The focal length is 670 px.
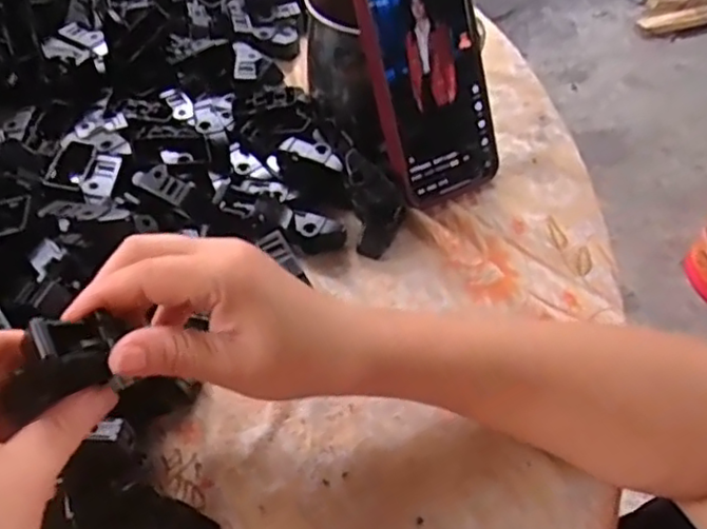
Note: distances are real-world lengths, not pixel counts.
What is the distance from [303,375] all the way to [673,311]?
121.4 cm

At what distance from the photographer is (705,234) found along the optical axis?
1248mm

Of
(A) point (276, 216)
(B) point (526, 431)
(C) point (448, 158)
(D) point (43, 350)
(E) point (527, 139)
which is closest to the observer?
(D) point (43, 350)

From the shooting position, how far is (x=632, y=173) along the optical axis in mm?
1458

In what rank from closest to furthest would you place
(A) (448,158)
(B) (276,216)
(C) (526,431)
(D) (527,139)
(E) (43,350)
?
(E) (43,350) → (C) (526,431) → (B) (276,216) → (A) (448,158) → (D) (527,139)

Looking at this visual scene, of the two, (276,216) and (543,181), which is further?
(543,181)

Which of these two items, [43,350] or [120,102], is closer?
[43,350]

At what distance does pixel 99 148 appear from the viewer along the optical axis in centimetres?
41.3

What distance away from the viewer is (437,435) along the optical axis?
349 millimetres

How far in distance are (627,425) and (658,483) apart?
34mm

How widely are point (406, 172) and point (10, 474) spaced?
0.960ft

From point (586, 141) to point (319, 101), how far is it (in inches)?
45.01

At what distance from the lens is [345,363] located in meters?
0.283

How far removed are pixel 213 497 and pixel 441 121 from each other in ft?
0.877

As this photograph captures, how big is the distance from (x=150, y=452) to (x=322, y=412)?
92mm

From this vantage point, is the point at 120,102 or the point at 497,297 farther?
the point at 120,102

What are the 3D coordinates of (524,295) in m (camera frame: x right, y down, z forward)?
(0.100, 0.019, 0.406)

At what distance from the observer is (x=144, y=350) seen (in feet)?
0.825

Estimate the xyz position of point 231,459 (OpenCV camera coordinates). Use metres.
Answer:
(-0.061, 0.098, 0.324)

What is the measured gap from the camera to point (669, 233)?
54.20 inches

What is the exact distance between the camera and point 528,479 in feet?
1.109

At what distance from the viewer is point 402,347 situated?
0.972ft

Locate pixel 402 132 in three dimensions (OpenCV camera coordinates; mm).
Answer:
(29, -82, 420)
